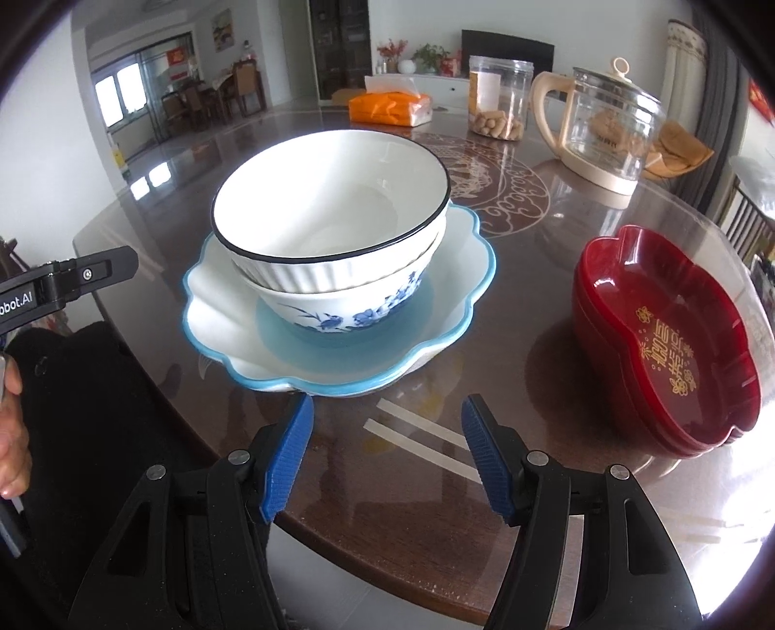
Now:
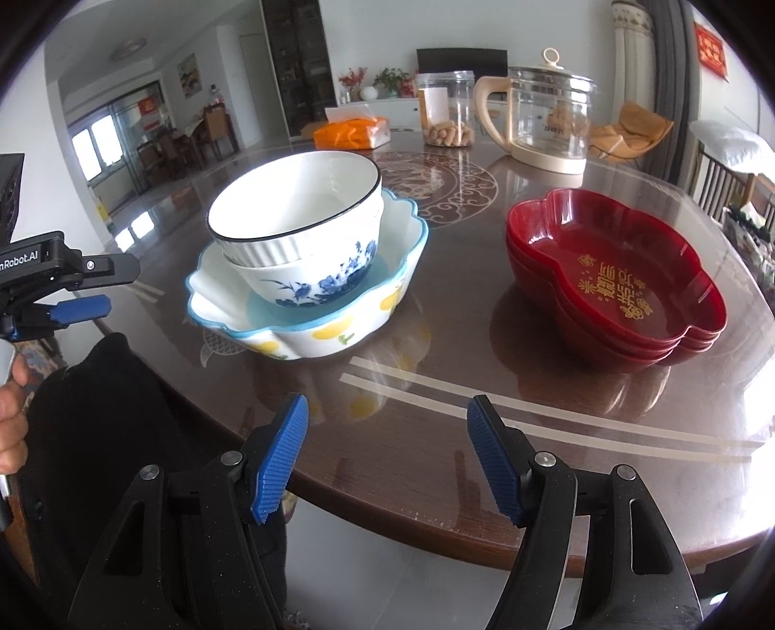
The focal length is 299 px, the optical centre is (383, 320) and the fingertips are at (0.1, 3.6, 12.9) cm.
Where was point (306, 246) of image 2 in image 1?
[345, 276]
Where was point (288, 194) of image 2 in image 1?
[320, 178]
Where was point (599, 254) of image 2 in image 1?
[655, 307]
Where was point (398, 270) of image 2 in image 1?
[458, 324]
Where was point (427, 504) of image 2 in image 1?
[445, 576]
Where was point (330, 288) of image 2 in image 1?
[366, 320]
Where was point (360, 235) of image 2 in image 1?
[416, 264]
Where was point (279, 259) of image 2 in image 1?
[306, 286]
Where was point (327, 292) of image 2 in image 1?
[362, 324]
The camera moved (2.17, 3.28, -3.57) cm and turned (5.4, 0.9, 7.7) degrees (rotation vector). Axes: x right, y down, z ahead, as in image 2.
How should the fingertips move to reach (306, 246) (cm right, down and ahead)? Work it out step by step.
Match in image 1: (345, 276)
Lens distortion: small
Corrected for the turn = (345, 276) rotated by (-5.4, -0.9, -7.7) degrees = (337, 310)
Shift in y = 310 - 246 = 64 px
Pixels from centre = 310 - 320 = -10 px
Depth = (focal length · move down - pixels from centre · move ahead) / shift = (299 · 3.28 - (-10) · (-3.57)) / 64 = (980.72 - 35.7) / 64 = 945.02 / 64 = 14.8 cm
Right of the camera ≈ -4.0 cm
Down from the camera ≈ -3.8 cm
Offset = (right, down, depth) - fingertips = (-4.0, -3.8, 14.8) - (0.1, 3.6, 12.9) = (-4.1, -7.4, 1.9) cm
Between the fingers? no
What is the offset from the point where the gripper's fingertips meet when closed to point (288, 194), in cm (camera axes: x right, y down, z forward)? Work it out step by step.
Match in image 1: (320, 178)
Lens distortion: too large to triangulate
Depth by eye ≈ 20.1 cm
Right of the camera ≈ -7.1 cm
Down from the camera ≈ -9.4 cm
Offset = (right, down, depth) - fingertips = (-7.1, -9.4, 20.1) - (0.1, 3.6, 12.9) = (-7.2, -13.0, 7.2) cm
Between the fingers? no
